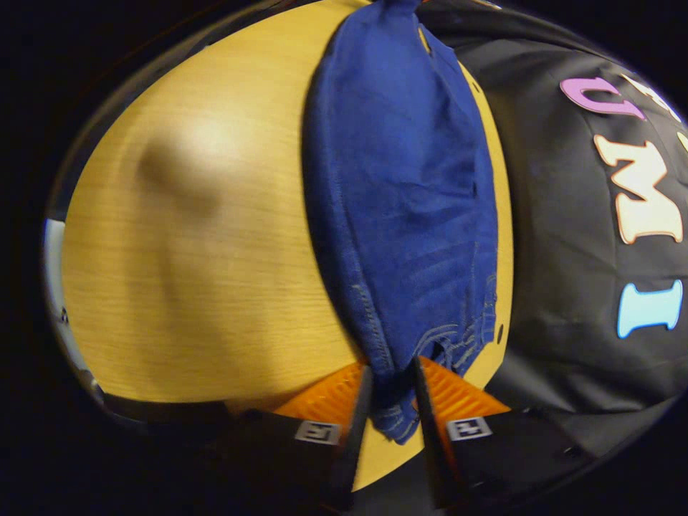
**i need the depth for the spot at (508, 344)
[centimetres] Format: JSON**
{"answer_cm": 50.1}

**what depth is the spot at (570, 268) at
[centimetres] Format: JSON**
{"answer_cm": 37.6}

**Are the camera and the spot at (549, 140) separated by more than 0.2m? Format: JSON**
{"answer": true}

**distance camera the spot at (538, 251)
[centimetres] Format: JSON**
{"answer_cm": 45.8}

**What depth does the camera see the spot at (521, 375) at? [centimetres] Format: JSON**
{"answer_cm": 44.4}

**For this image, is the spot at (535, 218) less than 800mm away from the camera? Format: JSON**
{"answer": true}

